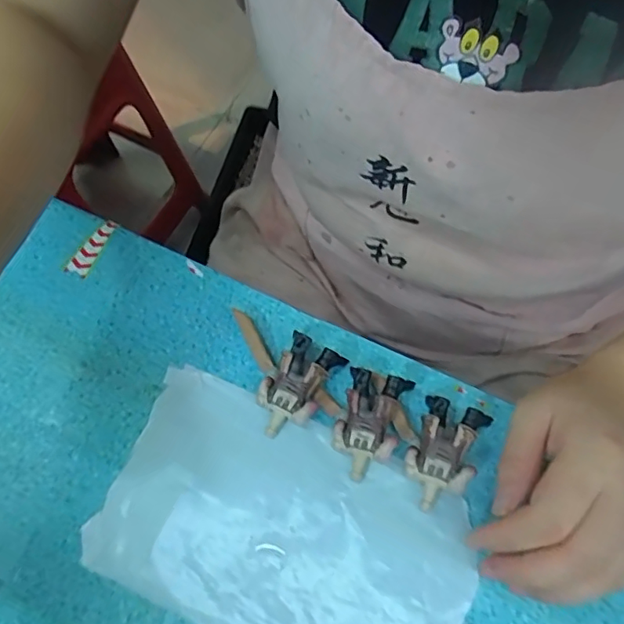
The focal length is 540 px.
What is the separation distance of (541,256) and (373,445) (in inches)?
5.40

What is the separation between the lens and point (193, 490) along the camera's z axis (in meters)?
0.299

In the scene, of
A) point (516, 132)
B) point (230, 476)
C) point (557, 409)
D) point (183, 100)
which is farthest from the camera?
point (183, 100)

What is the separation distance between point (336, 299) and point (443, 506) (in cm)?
23.8

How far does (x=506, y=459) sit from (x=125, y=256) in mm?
269

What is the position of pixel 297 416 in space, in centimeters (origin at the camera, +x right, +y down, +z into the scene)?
(-0.8, 5.9, 30.2)

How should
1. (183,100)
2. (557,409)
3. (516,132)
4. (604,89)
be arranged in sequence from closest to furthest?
(604,89) → (516,132) → (557,409) → (183,100)

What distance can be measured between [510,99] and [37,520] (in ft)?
1.047

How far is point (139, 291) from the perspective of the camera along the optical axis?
35.4 cm

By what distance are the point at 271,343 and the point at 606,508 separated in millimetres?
196

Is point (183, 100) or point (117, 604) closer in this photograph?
point (117, 604)

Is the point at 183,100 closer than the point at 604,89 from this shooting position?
No

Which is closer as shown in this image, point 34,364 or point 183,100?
point 34,364

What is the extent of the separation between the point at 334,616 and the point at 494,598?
8.1 cm

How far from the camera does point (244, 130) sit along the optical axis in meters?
1.231

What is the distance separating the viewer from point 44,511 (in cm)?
29.8

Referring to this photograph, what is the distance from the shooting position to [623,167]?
0.723 ft

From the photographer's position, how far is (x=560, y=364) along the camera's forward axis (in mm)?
438

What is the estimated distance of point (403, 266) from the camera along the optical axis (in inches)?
14.33

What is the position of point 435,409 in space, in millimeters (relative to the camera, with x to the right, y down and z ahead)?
(69, 54, 300)

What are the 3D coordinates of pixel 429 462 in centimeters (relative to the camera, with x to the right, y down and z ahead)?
(6.2, 8.0, 28.6)

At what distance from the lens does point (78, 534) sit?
0.291m

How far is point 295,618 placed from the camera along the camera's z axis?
0.272 meters
